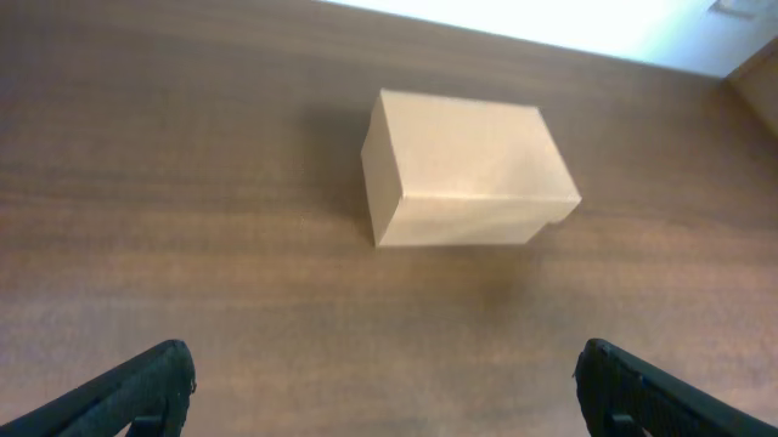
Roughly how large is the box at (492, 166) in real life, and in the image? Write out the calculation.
Actual size ≈ 21.9 cm
Edge pixels: (364, 168), (564, 165)
Size in pixels = √((564 - 364)² + (168 - 165)²) = 200 px
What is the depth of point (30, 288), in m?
0.32
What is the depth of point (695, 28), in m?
0.80
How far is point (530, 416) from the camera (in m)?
0.38
